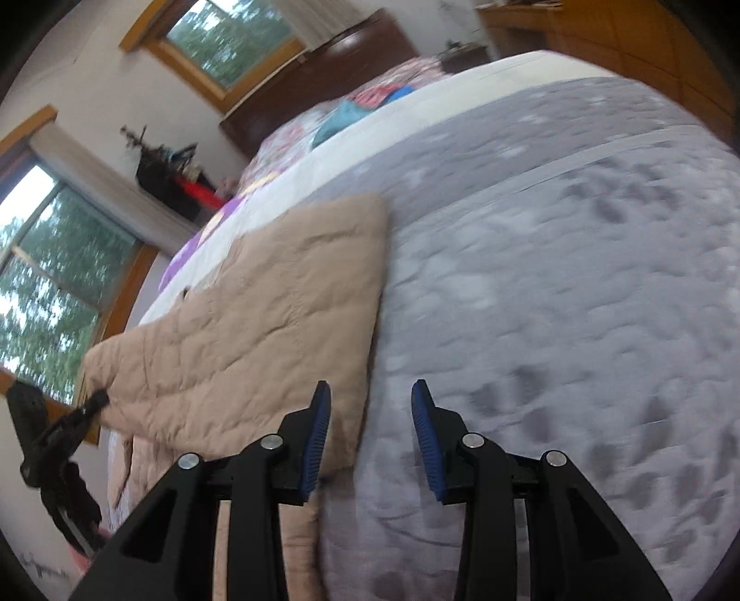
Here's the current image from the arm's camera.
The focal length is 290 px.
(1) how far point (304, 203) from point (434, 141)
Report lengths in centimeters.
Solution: 17.3 centimeters
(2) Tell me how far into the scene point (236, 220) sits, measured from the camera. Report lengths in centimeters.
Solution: 49.1 centimeters
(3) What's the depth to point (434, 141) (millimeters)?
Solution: 235 millimeters
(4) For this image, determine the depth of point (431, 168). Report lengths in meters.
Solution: 0.217 meters
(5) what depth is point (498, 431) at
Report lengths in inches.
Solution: 4.3 inches
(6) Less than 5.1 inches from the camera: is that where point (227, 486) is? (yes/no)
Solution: yes
